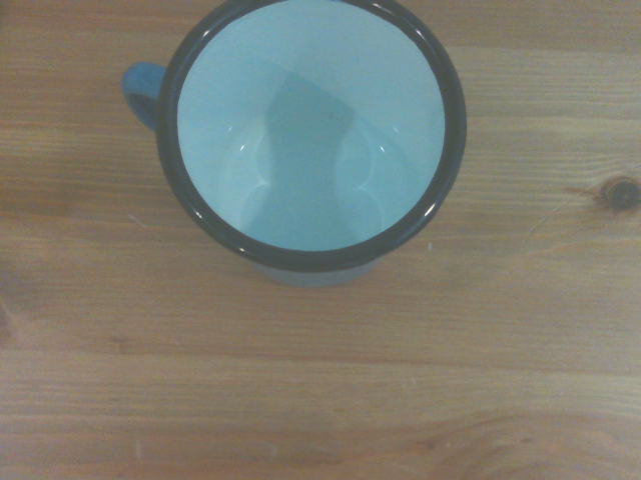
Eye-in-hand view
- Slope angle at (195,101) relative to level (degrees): 90
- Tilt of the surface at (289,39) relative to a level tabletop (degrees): 88
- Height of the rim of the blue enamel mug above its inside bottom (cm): 7.6
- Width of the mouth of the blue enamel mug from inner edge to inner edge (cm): 8.2
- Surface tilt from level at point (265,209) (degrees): 7
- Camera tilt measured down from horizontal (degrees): 77
